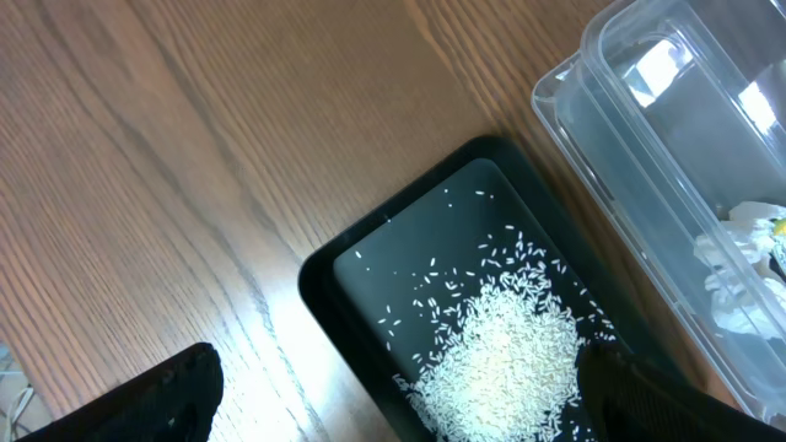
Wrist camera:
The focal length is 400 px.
10 cm forward along the gripper axis — would that still leave it short of the black tray @ (364, 274)?
Yes.
Work out how far left or right the black tray @ (364, 274) is from the claw. (in centimeters) Tell me briefly.
2.5 cm to the left or so.
